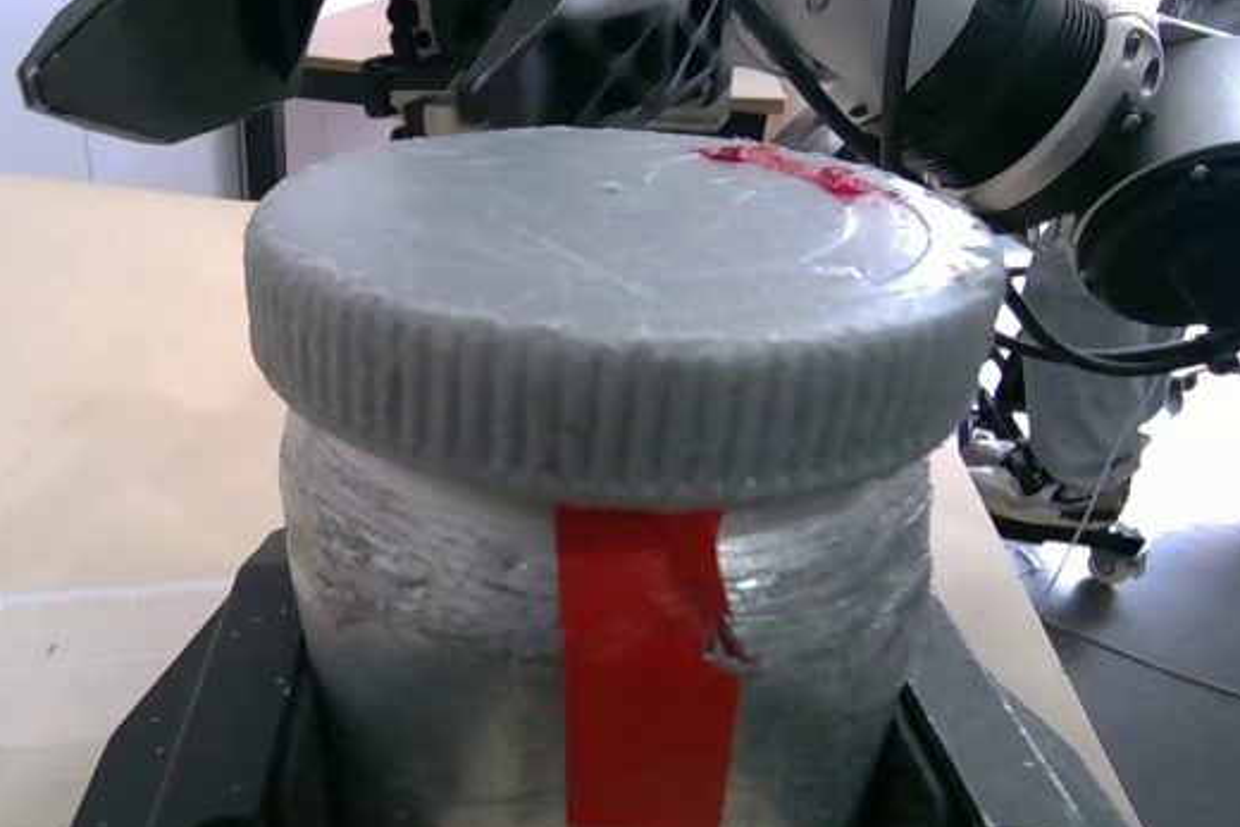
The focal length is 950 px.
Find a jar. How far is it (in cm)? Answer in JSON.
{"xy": [614, 694], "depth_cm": 5.6}
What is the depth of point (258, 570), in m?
0.077
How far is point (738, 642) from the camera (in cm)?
5.5
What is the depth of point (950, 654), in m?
0.069
